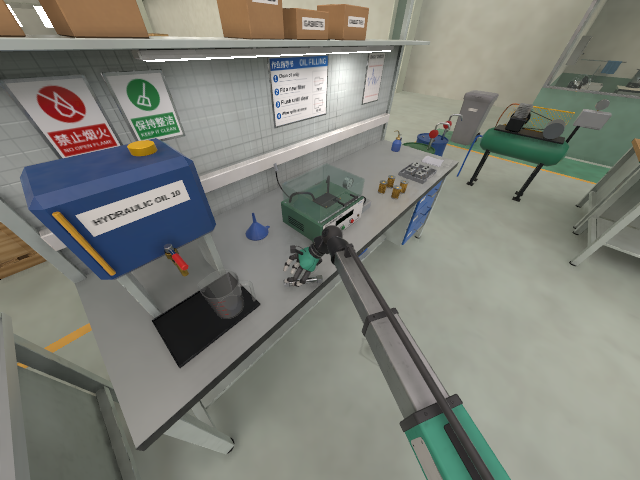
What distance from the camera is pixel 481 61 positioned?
703.5 centimetres

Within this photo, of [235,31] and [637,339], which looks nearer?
[235,31]

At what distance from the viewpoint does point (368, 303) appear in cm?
55.3

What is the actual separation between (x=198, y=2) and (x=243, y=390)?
2180.6cm

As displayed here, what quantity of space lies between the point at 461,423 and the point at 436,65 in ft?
34.59

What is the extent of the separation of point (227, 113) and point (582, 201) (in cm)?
430.5

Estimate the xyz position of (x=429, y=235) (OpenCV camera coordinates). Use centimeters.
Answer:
(121.1, -5.0, 247.9)

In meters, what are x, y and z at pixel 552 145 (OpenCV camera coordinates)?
(2.697, -1.096, 2.600)

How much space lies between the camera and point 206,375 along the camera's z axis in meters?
0.67

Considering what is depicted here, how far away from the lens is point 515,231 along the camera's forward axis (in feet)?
8.44

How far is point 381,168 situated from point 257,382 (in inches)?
67.86

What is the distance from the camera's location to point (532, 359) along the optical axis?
1546 mm

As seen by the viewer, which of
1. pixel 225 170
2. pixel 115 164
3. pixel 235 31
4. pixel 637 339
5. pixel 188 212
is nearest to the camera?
pixel 115 164

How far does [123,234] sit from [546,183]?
5000 millimetres

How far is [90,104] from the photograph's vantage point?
0.71 meters

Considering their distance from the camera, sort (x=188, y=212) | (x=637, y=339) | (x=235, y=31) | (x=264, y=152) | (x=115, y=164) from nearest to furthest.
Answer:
(x=115, y=164) < (x=188, y=212) < (x=235, y=31) < (x=264, y=152) < (x=637, y=339)

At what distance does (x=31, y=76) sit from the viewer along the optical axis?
61.5cm

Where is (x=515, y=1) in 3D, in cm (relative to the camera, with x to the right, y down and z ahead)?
(527.5, -643.6, 604.8)

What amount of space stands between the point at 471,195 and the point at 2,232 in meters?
4.89

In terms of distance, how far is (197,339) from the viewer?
746 mm

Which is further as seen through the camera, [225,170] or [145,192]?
[225,170]

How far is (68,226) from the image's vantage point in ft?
1.51

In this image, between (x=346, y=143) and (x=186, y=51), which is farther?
(x=346, y=143)
